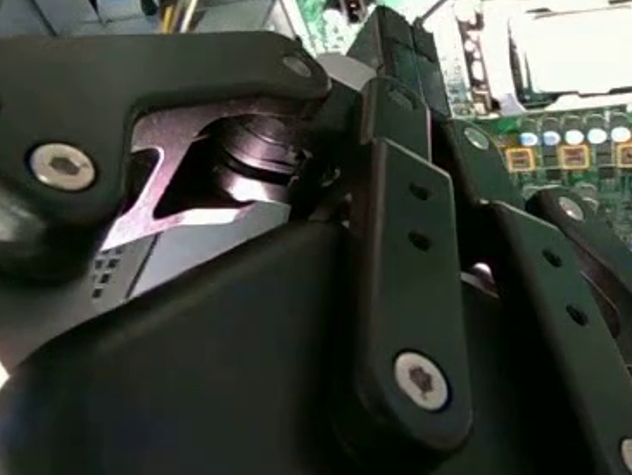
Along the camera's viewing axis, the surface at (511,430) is 8.0 centimeters out.
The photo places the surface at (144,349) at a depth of 6.6 centimeters.
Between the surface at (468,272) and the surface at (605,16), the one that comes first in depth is the surface at (468,272).
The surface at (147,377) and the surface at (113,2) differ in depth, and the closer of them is the surface at (147,377).
